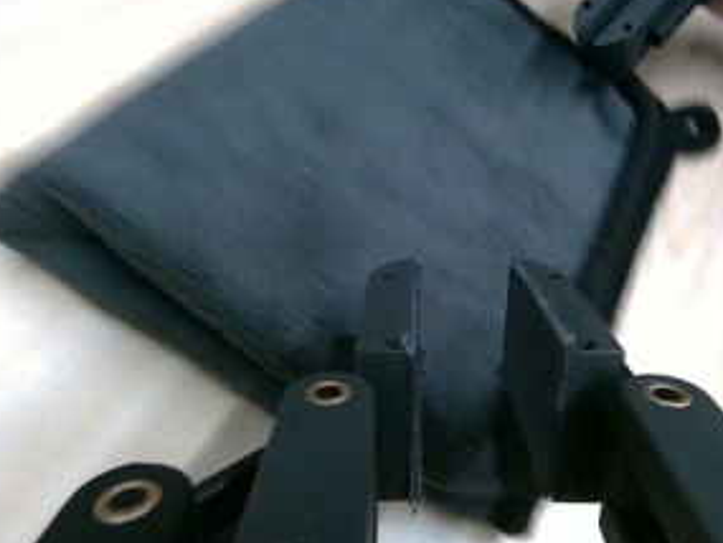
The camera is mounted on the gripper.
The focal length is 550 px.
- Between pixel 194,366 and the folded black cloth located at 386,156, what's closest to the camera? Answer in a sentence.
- In the depth comparison of pixel 194,366 and the folded black cloth located at 386,156, the closer one is pixel 194,366.
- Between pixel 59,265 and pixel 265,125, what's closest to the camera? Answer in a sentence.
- In the depth comparison of pixel 59,265 and pixel 265,125, the closer one is pixel 59,265.
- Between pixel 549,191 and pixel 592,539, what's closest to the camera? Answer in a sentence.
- In the depth comparison of pixel 549,191 and pixel 592,539, the closer one is pixel 592,539.
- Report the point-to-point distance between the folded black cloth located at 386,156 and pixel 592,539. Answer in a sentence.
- As the crow flies, the folded black cloth located at 386,156 to pixel 592,539 is 0.128 m.
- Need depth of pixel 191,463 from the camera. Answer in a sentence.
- Along the camera's viewing axis, pixel 191,463 is 0.128 m out.
